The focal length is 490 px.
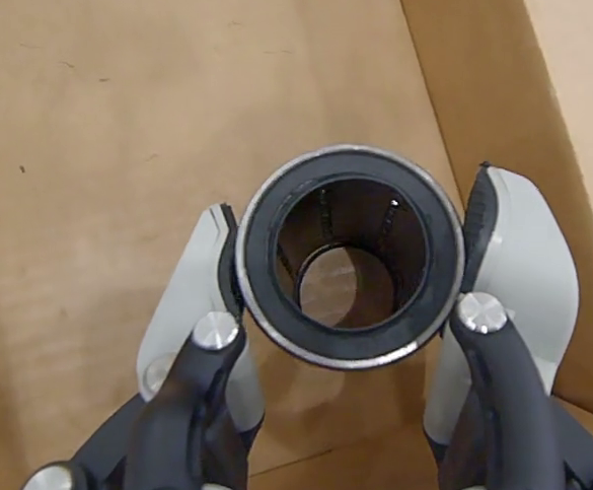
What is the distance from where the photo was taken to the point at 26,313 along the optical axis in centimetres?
17.8

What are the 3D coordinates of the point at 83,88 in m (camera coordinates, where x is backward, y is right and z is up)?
(-0.184, -0.078, 0.057)

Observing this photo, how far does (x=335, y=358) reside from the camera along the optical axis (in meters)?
0.10

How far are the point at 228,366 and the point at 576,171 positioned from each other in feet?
0.33

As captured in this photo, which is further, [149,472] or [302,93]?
[302,93]

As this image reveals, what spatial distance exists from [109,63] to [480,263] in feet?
0.51

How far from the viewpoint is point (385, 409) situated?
0.18 meters

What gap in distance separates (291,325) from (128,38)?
13.8 cm

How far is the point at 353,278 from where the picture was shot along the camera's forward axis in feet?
0.59

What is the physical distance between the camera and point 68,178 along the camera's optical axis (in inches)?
7.15

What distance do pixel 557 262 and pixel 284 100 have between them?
12.3 cm

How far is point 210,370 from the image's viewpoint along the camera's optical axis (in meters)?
0.09

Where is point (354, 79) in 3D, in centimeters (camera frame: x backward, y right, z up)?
(-18.5, 2.1, 6.5)

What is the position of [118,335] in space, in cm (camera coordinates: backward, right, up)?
(-17.8, -6.1, -3.0)

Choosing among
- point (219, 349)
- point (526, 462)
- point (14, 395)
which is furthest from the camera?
point (14, 395)

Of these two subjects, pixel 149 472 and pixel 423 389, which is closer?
pixel 149 472

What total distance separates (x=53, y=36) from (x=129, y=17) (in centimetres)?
2.8

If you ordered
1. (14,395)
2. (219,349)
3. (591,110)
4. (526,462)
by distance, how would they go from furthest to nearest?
(14,395) > (591,110) > (219,349) > (526,462)

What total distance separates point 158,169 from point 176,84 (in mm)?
33

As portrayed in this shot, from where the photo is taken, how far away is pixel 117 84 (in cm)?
18.4

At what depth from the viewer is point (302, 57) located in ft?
0.61

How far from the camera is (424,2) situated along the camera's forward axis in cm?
17.0

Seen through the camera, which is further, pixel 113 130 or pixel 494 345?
pixel 113 130
